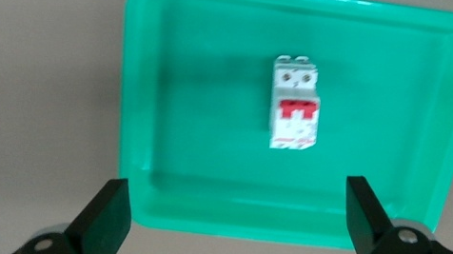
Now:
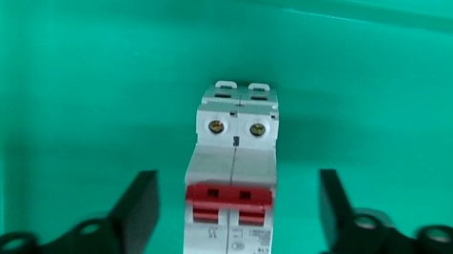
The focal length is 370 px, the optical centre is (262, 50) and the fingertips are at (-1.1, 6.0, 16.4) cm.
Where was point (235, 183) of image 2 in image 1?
[300, 100]
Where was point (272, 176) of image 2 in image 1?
[316, 97]
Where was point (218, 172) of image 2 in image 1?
[291, 96]
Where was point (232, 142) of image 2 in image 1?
[294, 84]
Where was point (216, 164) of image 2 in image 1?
[289, 93]
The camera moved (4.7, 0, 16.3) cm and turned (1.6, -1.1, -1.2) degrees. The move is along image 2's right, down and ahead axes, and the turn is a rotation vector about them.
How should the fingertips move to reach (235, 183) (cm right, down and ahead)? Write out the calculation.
In image 1: (300, 100)
Lens distortion: small
With the camera's turn undone = (300, 100) rotated by (-1.6, 1.1, 1.2) degrees = (306, 112)
Disparity in x = 306 − 235 = 71 px
Pixels from centre = 306 − 262 = 44 px
Depth = (focal length × move right − pixels from centre × move ahead) / disparity = (370 × 4.7 − 44 × 16.3) / 71 = (1739 − 717.2) / 71 = 1021.8 / 71 = 14.4 cm
Right of the camera = (x − centre x) × depth / focal length = (235 − 262) × 14.4 / 370 = -1.1 cm
Down from the camera = (y − centre y) × depth / focal length = (183 − 50) × 14.4 / 370 = 5.2 cm
Offset = (right, down, depth) − fingertips = (-1.1, 5.2, 14.4) − (-1.1, 6.0, 16.4) = (0.0, -0.8, -2.0) cm
Between the fingers? yes
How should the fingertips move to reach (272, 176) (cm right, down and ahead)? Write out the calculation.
In image 1: (316, 97)
Lens distortion: small
With the camera's turn undone = (316, 97) rotated by (-1.6, 1.1, 1.2) degrees = (322, 109)
Disparity in y = 109 − 176 = -67 px
Pixels from centre = 109 − 50 = 59 px
Depth = (focal length × move down − pixels from centre × move ahead) / disparity = (370 × 0 − 59 × 16.3) / (-67) = (0 − 961.7) / (-67) = -961.7 / (-67) = 14.4 cm
Right of the camera = (x − centre x) × depth / focal length = (272 − 262) × 14.4 / 370 = 0.4 cm
Down from the camera = (y − centre y) × depth / focal length = (176 − 50) × 14.4 / 370 = 4.9 cm
Offset = (right, down, depth) − fingertips = (0.4, 4.9, 14.4) − (-1.1, 6.0, 16.4) = (1.5, -1.1, -2.0) cm
Between the fingers? maybe
